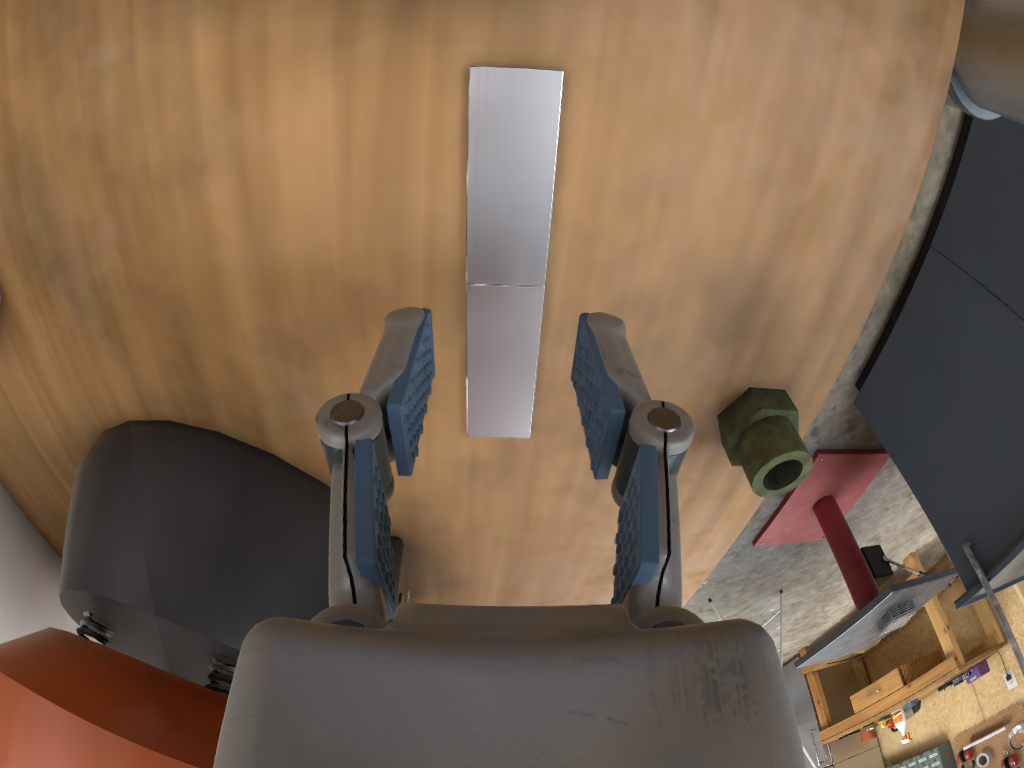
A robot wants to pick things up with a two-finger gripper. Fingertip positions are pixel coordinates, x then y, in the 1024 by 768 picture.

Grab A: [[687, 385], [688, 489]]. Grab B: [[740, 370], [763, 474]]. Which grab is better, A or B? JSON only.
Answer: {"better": "B", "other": "misses"}

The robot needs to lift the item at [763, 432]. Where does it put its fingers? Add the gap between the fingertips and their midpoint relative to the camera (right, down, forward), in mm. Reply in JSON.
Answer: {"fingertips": [[704, 458], [811, 395]], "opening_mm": 64, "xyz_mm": [123, 22, 221]}

